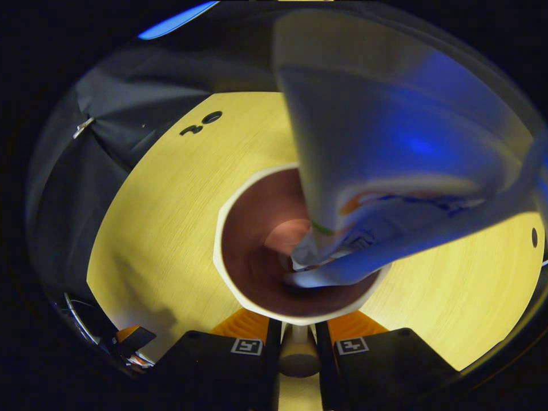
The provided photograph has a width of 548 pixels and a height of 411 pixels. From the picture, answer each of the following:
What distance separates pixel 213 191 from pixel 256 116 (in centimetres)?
20.4

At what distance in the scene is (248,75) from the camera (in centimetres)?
32.0

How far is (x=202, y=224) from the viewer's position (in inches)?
9.94

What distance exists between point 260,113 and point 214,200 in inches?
9.01

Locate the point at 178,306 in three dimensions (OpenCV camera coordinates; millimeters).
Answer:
(-146, 164, 203)

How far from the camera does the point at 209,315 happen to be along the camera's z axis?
19.0cm

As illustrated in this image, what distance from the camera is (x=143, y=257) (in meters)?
0.26

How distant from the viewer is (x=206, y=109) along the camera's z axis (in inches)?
16.36

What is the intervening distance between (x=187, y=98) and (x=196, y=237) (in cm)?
51.0

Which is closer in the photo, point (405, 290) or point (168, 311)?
point (405, 290)

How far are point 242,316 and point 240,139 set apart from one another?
31.2 cm

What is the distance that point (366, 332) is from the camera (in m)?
0.06

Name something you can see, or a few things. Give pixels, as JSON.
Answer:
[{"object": "cup", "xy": [248, 251]}]

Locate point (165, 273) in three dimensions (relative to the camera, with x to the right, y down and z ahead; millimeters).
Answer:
(-173, 116, 232)

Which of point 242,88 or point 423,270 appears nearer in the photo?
point 423,270

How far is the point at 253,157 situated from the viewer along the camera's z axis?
285 millimetres

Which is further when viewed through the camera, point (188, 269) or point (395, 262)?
point (188, 269)

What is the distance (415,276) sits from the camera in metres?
0.15
